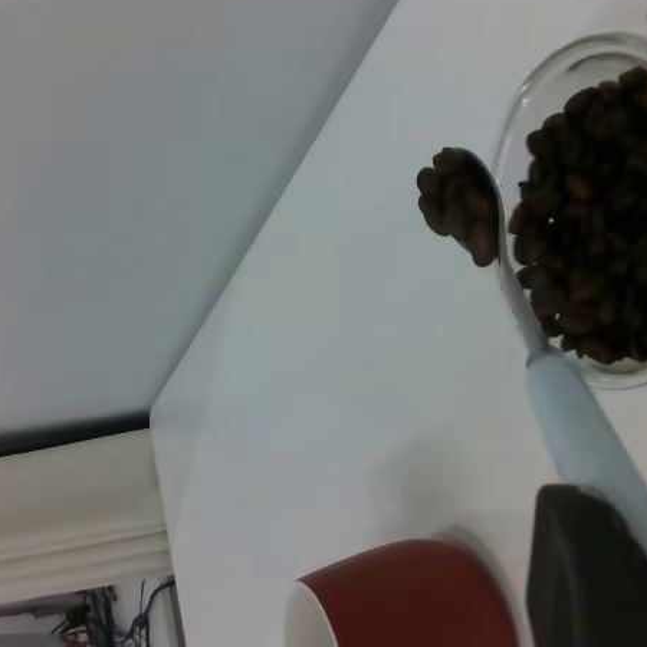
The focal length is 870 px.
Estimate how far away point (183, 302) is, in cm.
76.6
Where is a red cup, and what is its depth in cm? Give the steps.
Location: (416, 593)
Edges: (292, 593), (501, 593)
Size in pixels = 501 - 292 = 209 px
Physical size ≈ 9.5 cm
Distance = focal length * physical size / size in pixels = 870 * 9.5 / 209 = 39.5 cm
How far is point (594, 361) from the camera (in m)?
0.23
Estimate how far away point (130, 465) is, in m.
1.02
